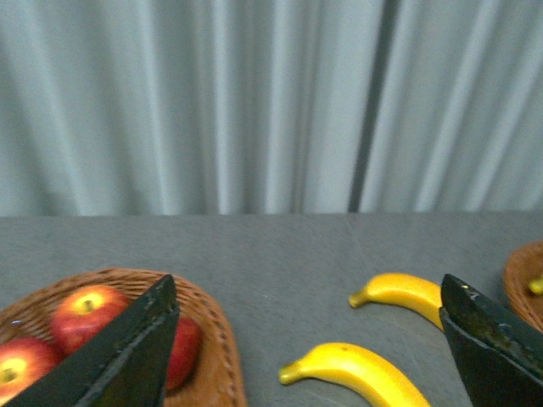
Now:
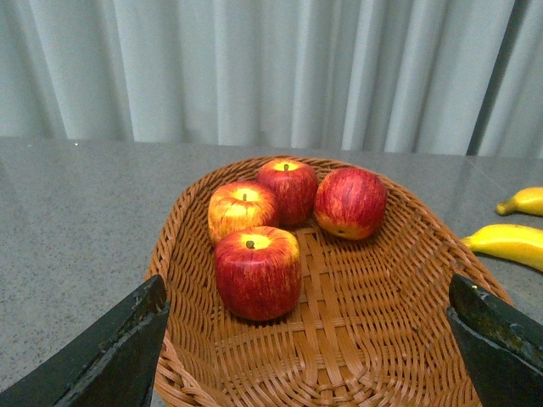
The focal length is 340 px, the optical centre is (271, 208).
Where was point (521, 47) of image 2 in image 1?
[385, 112]
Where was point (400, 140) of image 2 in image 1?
[279, 201]
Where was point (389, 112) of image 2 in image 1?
[265, 172]
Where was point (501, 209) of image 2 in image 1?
[353, 303]
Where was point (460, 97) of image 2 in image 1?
[334, 159]
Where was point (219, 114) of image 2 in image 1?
[74, 185]
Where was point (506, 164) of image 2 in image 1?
[382, 223]
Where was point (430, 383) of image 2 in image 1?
out of view
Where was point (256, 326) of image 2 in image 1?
out of view
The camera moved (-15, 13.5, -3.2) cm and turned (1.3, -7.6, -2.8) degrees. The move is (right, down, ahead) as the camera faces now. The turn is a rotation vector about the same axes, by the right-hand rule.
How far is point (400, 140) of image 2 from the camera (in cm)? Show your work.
Match in image 1: (279, 201)
Lens distortion: small
With the camera's turn undone = (279, 201) rotated by (-1.3, 7.6, 2.8) degrees = (325, 210)
Disparity in x = 325 - 400 = -75 px
Pixels from centre = 325 - 271 = 54 px
Depth = (focal length * move right - pixels from centre * move ahead) / disparity = (340 * (-15) - 54 * (-3.2)) / (-75) = (-5100 - (-172.8)) / (-75) = -4927.2 / (-75) = 65.7 cm
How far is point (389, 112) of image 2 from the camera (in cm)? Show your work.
Match in image 1: (265, 172)
Lens distortion: small
With the camera's turn undone = (265, 172) rotated by (-1.3, 7.6, 2.8) degrees = (312, 180)
Disparity in x = 312 - 389 = -77 px
Pixels from centre = 312 - 271 = 41 px
Depth = (focal length * move right - pixels from centre * move ahead) / disparity = (340 * (-15) - 41 * (-3.2)) / (-77) = (-5100 - (-131.2)) / (-77) = -4968.8 / (-77) = 64.5 cm
